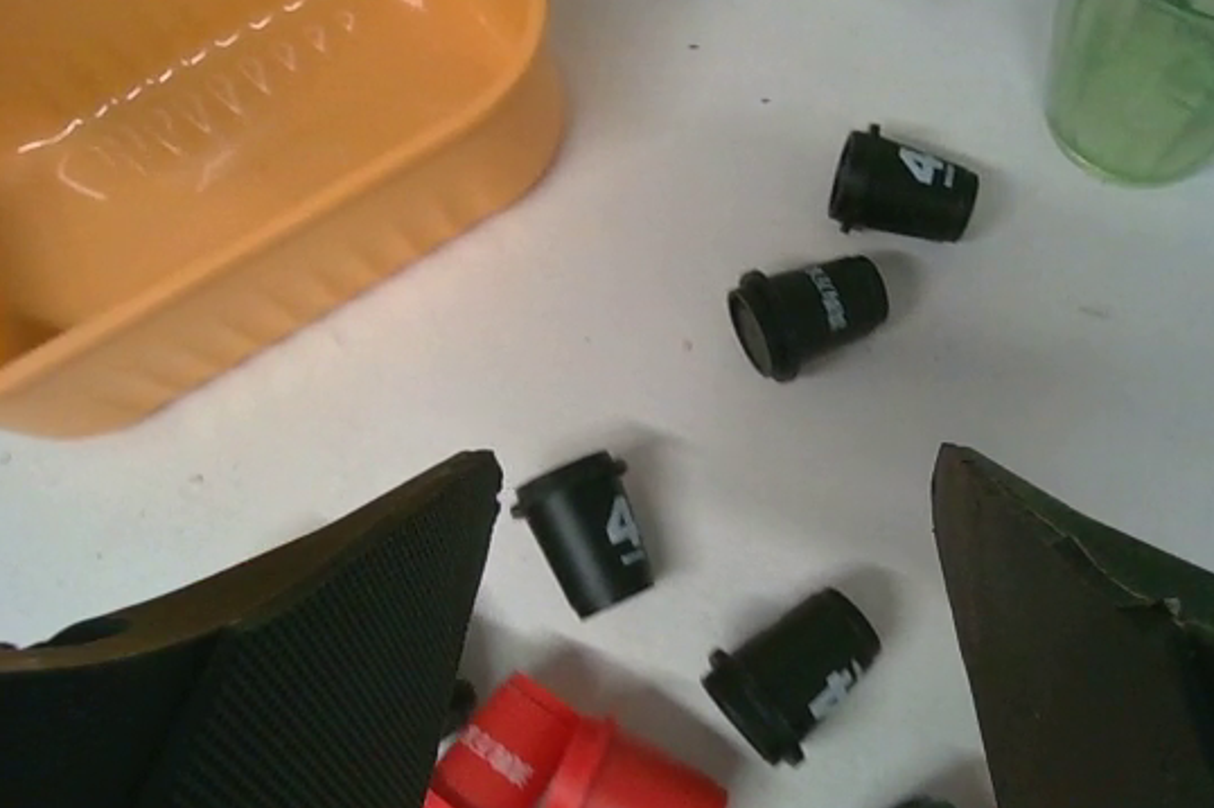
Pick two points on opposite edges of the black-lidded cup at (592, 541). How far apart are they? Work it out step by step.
Physical size ~ 4.1 cm
Endpoints: (559, 467), (620, 600)
Size in the image = sqrt((620 - 559)**2 + (600 - 467)**2) = 146 px
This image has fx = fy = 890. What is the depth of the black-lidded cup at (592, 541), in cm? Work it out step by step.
Depth = focal length * physical size / size in the image = 890 * 4.1 / 146 = 25.0 cm
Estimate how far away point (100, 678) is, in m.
0.058
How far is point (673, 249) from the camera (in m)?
0.308
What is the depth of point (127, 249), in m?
0.331
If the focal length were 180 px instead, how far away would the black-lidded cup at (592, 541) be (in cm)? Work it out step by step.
Depth = focal length * physical size / size in the image = 180 * 4.1 / 146 = 5.1 cm
